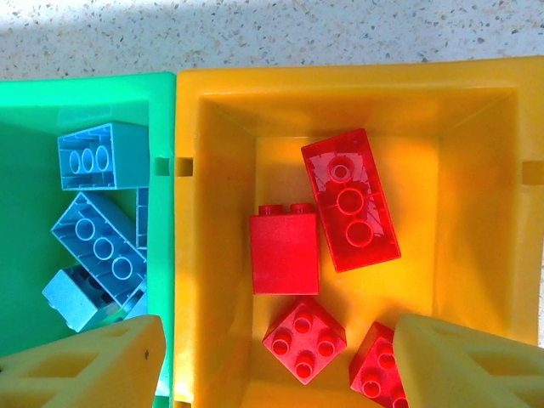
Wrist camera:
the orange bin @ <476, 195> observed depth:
5.0 in
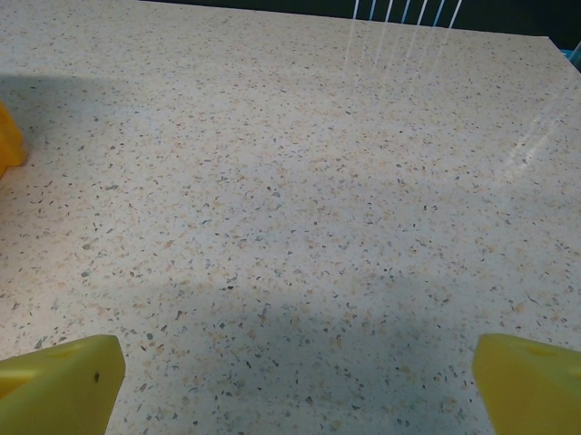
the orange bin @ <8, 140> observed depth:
8.3 in
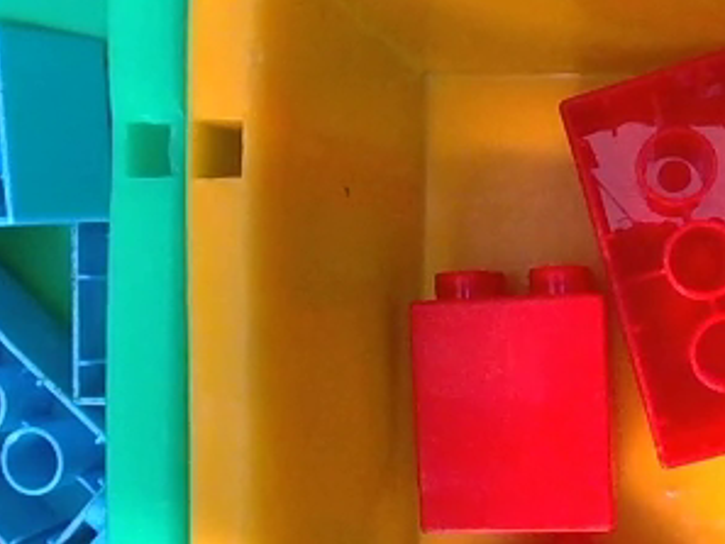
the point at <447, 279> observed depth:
6.3 in
